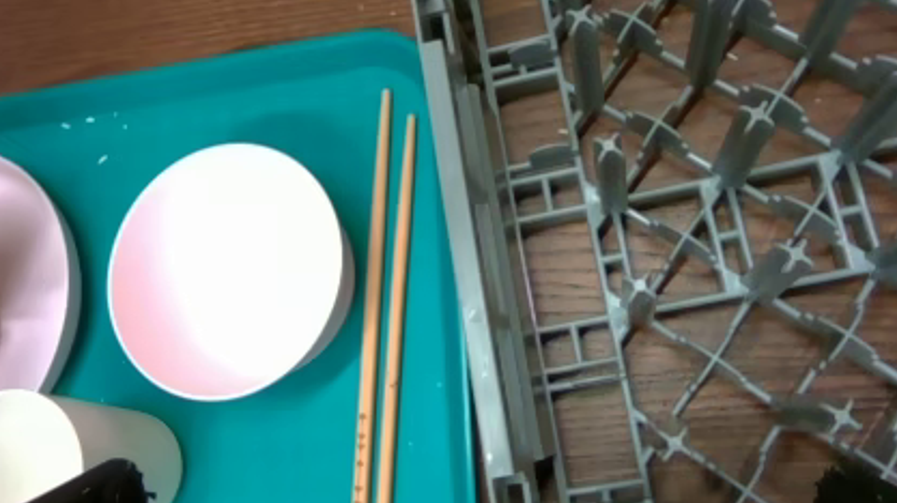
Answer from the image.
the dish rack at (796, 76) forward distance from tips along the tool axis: 9.9 inches
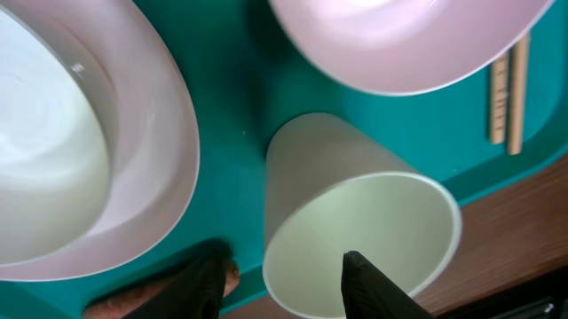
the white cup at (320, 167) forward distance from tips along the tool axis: 1.1 inches
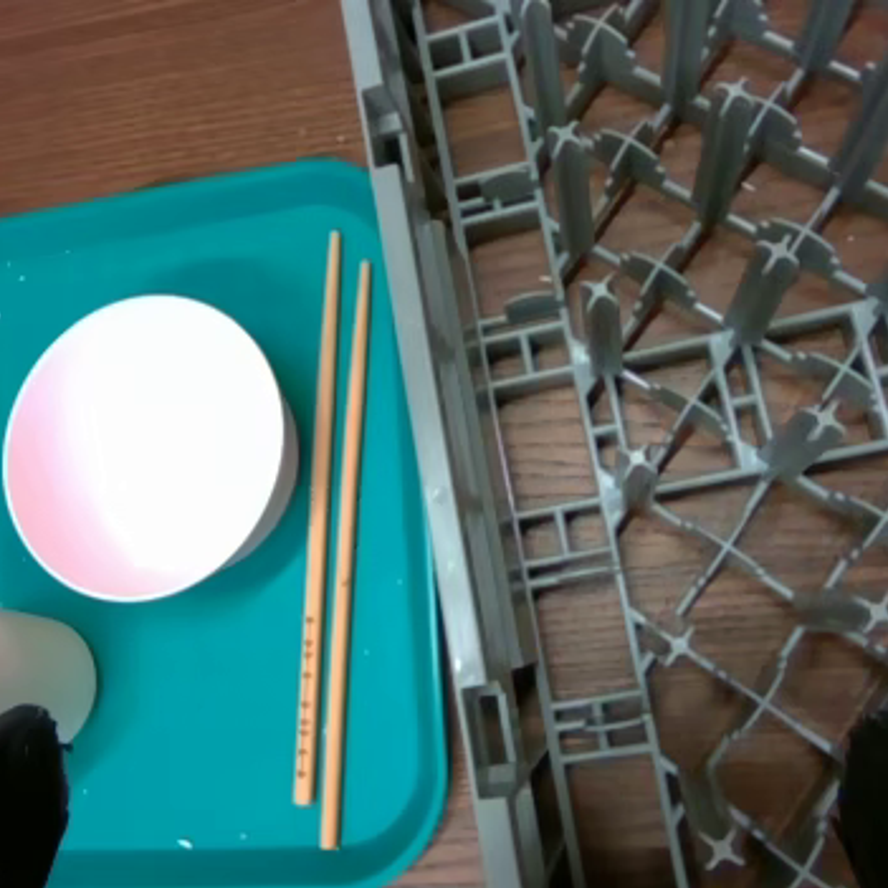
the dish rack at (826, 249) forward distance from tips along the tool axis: 9.0 inches
